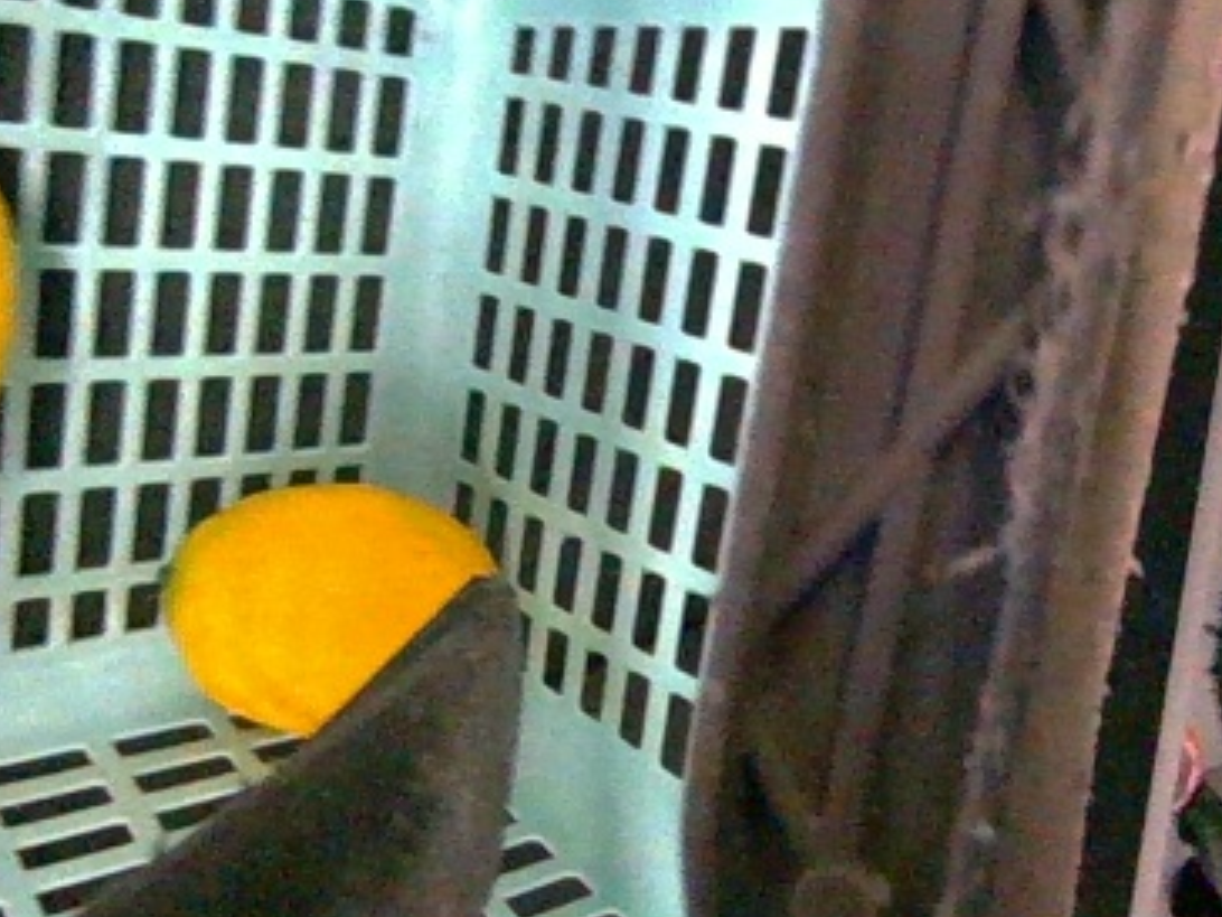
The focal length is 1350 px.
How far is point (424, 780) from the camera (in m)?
0.084
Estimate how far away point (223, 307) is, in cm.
33.5
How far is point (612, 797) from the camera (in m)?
0.339
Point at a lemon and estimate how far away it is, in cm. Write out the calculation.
Location: (300, 589)
Edge pixels: (199, 680), (401, 499)
Size in the image = sqrt((401 - 199)^2 + (680 - 499)^2) = 271 px
Actual size ≈ 6.4 cm
Distance = focal length * actual size / size in the image = 1350 * 6.4 / 271 = 31.9 cm
